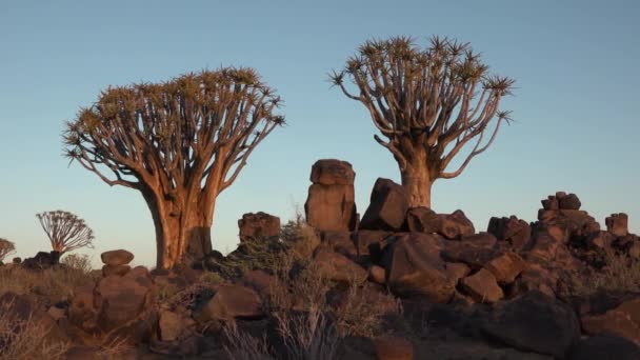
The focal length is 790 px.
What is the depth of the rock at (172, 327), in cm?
900.0
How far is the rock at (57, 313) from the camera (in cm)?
957.8
